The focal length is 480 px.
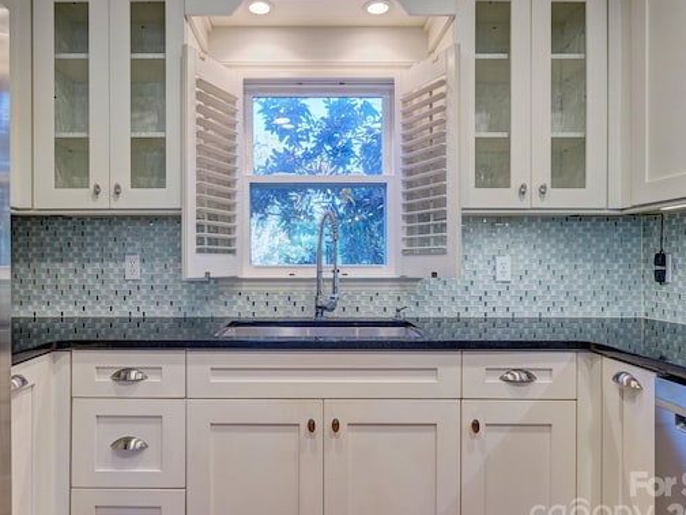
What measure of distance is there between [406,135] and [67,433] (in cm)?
169

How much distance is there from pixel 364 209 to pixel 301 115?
53 cm

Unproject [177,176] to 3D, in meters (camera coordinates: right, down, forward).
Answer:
(-0.65, -0.32, 1.87)

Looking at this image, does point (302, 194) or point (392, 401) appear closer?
point (392, 401)

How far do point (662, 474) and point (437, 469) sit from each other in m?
0.63

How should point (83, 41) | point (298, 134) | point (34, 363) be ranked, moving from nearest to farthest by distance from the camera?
1. point (34, 363)
2. point (83, 41)
3. point (298, 134)

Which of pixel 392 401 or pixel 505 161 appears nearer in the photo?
pixel 392 401

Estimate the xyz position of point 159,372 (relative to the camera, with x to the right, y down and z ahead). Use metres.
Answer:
(-0.61, 0.38, 1.57)

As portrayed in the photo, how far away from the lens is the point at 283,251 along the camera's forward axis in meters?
2.24

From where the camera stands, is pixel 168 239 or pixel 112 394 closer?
pixel 112 394

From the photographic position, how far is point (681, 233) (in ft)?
6.47

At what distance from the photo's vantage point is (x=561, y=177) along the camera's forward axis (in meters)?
1.93

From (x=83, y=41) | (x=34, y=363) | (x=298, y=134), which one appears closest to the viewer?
(x=34, y=363)

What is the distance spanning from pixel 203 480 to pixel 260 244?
3.43 feet

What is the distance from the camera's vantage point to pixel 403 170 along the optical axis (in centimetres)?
209

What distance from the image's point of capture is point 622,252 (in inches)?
85.6

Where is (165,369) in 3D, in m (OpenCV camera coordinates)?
(-0.59, 0.37, 1.57)

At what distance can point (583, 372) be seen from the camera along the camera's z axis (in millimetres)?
1592

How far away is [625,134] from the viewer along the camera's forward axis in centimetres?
188

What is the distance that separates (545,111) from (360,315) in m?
1.13

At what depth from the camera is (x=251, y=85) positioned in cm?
222

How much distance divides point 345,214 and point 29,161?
1307 mm

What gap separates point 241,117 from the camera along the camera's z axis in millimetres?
2068
